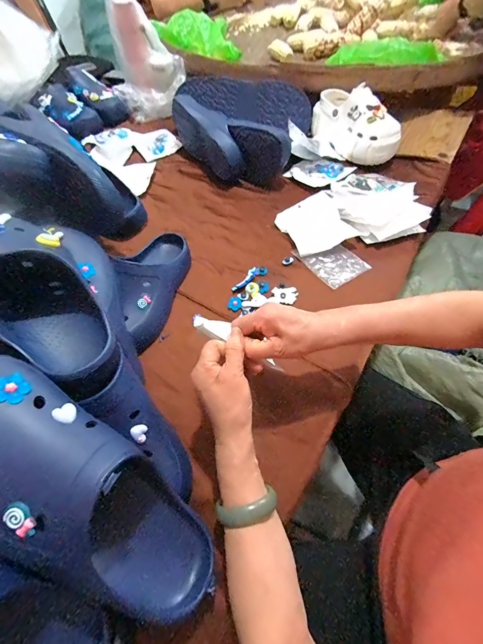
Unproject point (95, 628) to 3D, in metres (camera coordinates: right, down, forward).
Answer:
(-0.132, 0.278, 0.280)

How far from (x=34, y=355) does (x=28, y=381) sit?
0.058m

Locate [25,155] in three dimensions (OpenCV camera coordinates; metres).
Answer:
(-0.322, -0.248, 0.459)

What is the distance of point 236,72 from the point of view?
0.805 m

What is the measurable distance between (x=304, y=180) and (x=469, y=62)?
49.8cm

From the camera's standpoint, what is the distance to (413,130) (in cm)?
84.5

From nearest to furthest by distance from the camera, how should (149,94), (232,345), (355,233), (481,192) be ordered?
(232,345), (355,233), (149,94), (481,192)

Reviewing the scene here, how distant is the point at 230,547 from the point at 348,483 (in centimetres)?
30.7

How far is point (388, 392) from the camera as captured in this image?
569 mm

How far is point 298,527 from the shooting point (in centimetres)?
49.8

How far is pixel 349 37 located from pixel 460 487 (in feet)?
4.314

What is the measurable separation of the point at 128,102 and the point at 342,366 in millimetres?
1000

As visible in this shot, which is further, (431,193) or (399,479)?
(431,193)

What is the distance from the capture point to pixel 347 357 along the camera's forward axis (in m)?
0.464

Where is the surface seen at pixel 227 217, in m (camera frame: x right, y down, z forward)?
(-0.031, -0.228, 0.677)

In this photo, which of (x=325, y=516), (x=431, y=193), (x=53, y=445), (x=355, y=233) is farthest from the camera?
(x=431, y=193)

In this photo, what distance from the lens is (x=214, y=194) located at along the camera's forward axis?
724 mm

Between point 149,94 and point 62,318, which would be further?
point 149,94

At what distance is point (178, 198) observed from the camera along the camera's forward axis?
28.81 inches

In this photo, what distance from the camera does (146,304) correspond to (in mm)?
490

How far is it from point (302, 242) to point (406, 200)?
0.753 feet

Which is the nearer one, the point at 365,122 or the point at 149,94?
the point at 365,122

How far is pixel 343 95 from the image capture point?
73.6 centimetres
